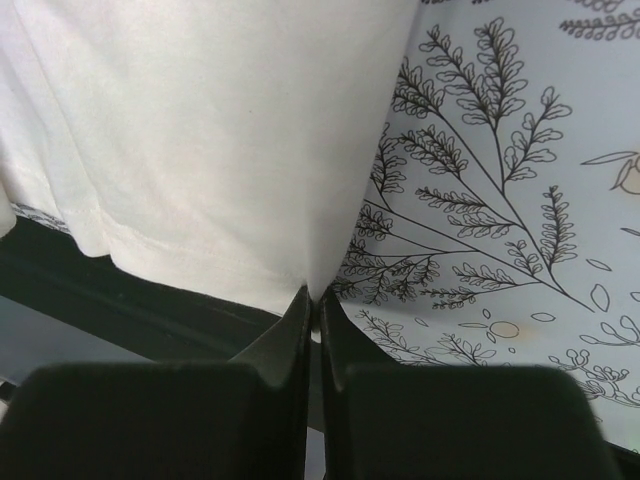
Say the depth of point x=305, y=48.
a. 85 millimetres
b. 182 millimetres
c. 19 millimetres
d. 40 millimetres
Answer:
a
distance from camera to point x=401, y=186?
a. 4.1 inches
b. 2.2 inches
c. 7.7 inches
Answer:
a
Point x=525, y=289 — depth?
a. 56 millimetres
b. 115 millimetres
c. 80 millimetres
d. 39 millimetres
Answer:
b
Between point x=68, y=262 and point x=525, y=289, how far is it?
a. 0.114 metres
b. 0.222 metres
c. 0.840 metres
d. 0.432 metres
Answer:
b
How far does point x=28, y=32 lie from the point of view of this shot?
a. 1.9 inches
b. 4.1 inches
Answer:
b
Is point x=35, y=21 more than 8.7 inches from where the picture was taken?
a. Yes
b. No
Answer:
b
